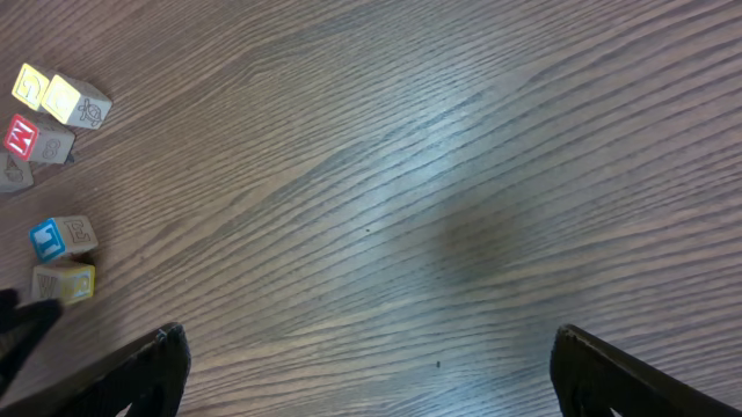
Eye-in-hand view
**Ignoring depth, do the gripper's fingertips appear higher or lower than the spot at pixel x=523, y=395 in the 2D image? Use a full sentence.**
The gripper's fingertips are higher in the 2D image.

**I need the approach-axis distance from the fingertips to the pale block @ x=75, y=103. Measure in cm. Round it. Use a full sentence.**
Moving straight along its axis, the tool tip reaches the level of the pale block @ x=75, y=103 after 23 centimeters.

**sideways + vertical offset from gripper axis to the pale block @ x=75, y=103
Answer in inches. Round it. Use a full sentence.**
The sideways and vertical offset from the gripper's axis to the pale block @ x=75, y=103 is 9 inches left and 1 inch up.

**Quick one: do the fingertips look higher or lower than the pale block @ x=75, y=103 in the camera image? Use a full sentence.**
In the camera image, the fingertips appear lower than the pale block @ x=75, y=103.

